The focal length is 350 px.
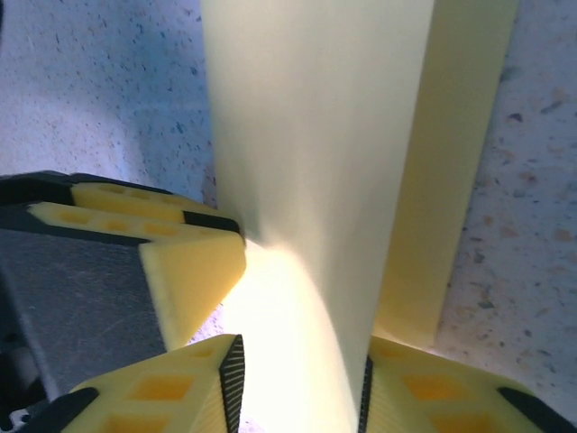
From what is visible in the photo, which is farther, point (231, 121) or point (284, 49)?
point (231, 121)

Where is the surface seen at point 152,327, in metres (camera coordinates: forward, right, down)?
(0.096, -0.038, 0.030)

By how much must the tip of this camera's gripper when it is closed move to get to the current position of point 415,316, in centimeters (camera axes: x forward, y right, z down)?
(0.4, 3.3, -0.8)

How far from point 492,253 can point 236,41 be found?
0.316 feet

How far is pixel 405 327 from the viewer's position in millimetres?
100

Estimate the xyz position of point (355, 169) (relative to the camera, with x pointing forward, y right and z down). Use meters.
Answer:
(0.095, 0.018, -0.014)

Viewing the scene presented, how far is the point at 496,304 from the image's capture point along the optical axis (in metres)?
0.081

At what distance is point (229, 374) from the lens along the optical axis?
0.075 metres

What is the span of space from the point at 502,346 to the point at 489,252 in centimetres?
2.4

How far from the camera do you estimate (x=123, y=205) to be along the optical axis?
0.126 meters

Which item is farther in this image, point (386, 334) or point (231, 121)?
point (231, 121)

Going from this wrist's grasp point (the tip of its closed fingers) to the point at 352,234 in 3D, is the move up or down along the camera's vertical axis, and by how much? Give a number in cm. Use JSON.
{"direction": "up", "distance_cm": 3.0}

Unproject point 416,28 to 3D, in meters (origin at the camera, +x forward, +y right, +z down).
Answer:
(0.075, 0.027, -0.041)

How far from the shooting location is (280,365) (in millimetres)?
147

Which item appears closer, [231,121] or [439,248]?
[439,248]

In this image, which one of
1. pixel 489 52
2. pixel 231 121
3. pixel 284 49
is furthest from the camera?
pixel 231 121

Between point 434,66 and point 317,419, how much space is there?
0.432 feet

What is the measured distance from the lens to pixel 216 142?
0.135 m

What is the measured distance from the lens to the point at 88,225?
0.095 meters

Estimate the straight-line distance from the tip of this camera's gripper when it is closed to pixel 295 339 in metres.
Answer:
0.044

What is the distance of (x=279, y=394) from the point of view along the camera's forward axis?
155 millimetres

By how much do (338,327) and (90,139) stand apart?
0.200 m

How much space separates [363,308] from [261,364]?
0.235ft

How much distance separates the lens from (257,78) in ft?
0.364

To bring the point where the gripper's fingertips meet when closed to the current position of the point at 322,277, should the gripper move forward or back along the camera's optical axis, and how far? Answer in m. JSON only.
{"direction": "forward", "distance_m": 0.022}

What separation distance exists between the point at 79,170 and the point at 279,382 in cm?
21.0

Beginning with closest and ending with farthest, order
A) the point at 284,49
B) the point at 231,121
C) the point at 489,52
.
the point at 489,52
the point at 284,49
the point at 231,121
